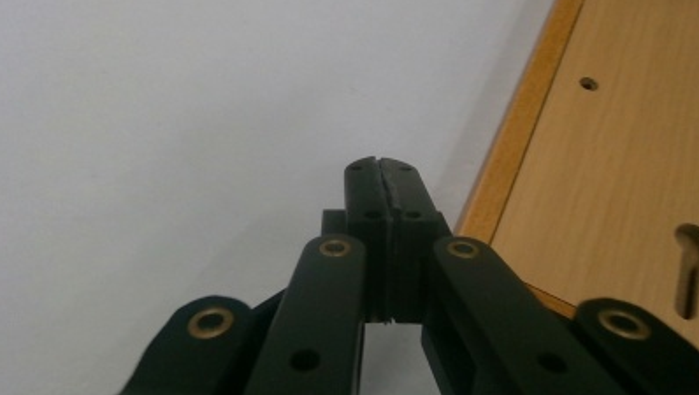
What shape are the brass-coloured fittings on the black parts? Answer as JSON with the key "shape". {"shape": "round"}
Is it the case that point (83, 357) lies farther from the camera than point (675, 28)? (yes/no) No
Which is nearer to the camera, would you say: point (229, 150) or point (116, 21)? Point (229, 150)
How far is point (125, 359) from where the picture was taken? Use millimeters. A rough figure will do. About 114 mm
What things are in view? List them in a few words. black gripper, wooden board, white surface
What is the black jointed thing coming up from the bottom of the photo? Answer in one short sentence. It is a gripper with its two fingers closed together.
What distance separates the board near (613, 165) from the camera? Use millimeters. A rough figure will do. About 127 mm
